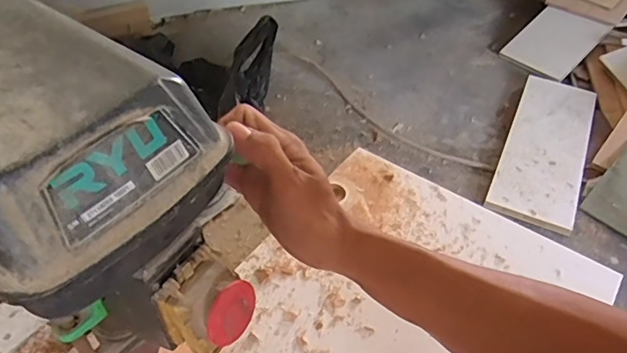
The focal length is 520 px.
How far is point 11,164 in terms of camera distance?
0.777 ft

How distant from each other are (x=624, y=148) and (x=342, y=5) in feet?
2.842

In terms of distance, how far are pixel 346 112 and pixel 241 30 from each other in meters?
0.452

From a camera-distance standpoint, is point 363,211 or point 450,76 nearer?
point 363,211

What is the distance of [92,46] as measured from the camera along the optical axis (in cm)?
30.0

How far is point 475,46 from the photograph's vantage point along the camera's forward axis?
145.6cm

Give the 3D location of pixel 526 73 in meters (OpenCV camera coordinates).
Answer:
(0.551, -0.266, 1.329)

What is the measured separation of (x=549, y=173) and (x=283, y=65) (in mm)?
692

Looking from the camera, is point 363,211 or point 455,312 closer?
point 455,312

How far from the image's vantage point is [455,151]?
1.127 m

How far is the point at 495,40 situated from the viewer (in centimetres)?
144.0

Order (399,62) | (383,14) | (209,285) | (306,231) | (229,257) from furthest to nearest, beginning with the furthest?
(383,14) → (399,62) → (229,257) → (306,231) → (209,285)

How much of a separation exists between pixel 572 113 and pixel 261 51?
0.721 meters

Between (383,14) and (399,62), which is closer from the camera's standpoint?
(399,62)

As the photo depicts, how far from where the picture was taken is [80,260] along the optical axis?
253 mm

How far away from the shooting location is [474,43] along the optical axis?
1.463m

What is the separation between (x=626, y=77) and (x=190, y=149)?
4.095 ft

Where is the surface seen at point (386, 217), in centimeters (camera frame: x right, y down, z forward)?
(9.6, 5.4, 67.7)

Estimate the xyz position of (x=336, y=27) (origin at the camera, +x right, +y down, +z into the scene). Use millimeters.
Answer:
(65, -413, 1456)

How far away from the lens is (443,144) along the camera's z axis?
1.139 meters

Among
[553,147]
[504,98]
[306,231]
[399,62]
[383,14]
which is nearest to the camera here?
[306,231]

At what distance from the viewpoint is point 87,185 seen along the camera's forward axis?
10.04 inches

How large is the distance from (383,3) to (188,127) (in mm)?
1457
